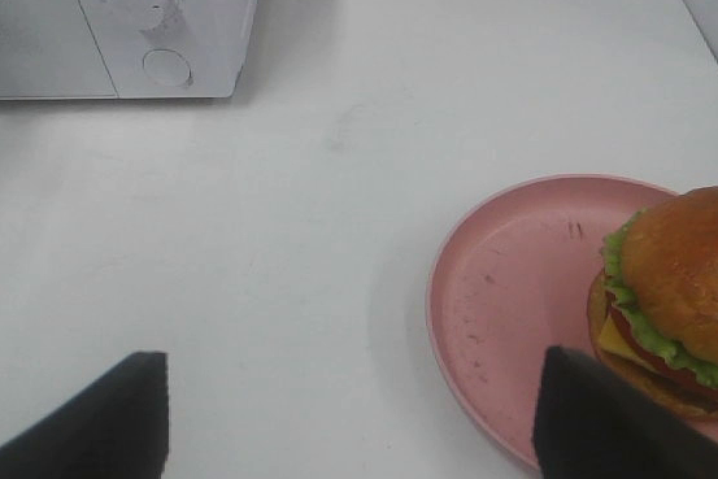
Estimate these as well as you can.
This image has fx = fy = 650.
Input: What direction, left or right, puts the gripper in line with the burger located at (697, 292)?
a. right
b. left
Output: a. right
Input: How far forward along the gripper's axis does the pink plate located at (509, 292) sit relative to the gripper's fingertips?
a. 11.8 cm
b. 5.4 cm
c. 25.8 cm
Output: c. 25.8 cm
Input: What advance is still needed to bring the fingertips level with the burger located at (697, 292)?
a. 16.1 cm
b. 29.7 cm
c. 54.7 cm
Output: a. 16.1 cm
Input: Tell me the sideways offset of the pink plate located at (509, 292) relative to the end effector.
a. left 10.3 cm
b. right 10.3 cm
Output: b. right 10.3 cm
